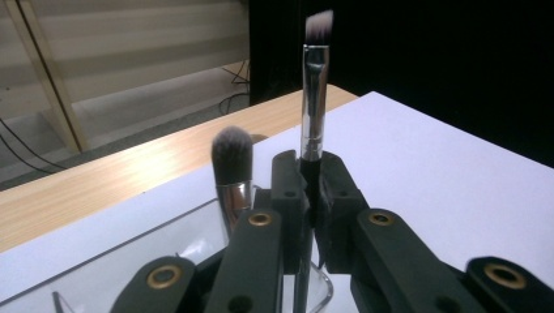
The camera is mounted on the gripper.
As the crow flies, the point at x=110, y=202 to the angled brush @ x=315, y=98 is 265 millimeters.
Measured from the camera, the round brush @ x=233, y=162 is 122 millimeters away.
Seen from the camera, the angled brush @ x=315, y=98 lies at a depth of 82 millimeters.
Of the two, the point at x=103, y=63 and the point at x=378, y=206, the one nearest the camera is the point at x=378, y=206.
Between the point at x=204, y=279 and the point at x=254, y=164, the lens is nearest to the point at x=204, y=279.
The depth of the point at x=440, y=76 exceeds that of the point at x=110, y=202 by 566 millimeters.
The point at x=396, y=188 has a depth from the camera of 297 millimeters.
